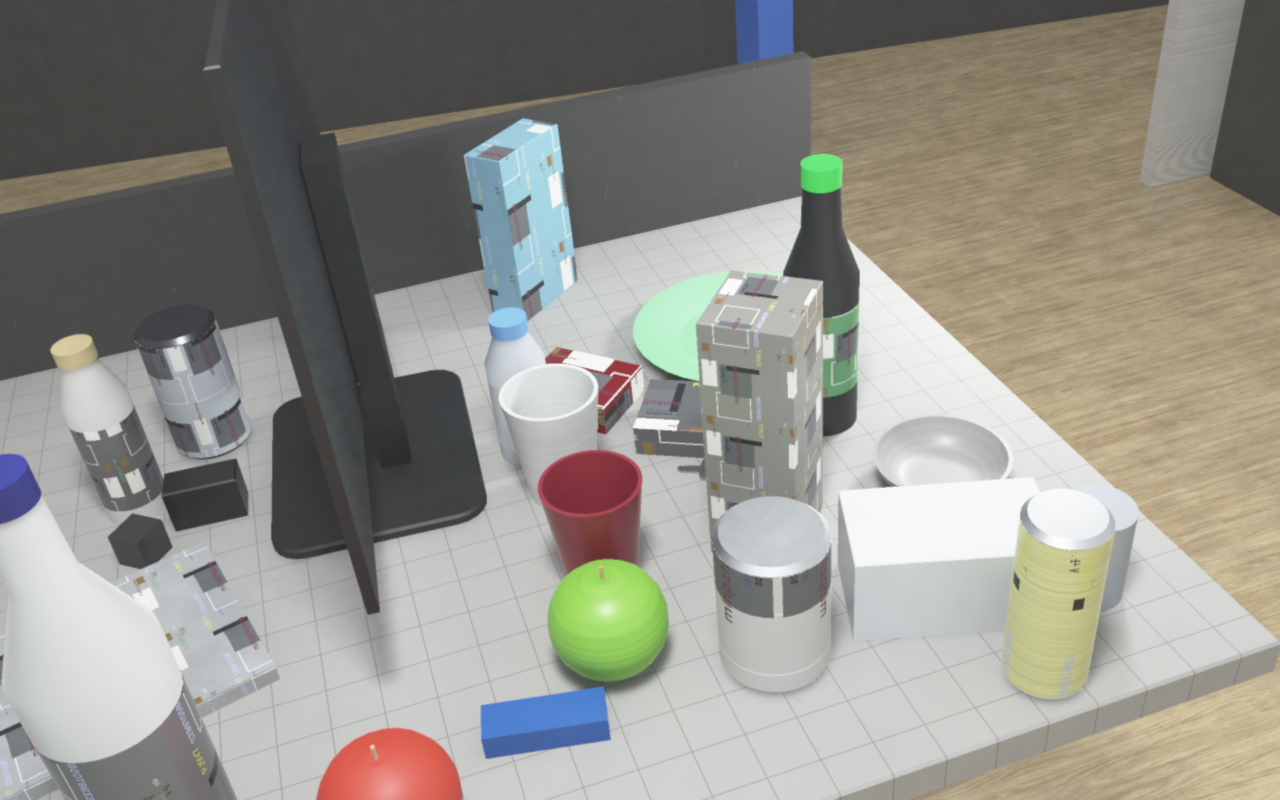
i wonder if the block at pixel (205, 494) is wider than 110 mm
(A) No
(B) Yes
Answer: (A)
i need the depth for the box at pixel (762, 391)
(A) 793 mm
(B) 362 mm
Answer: (A)
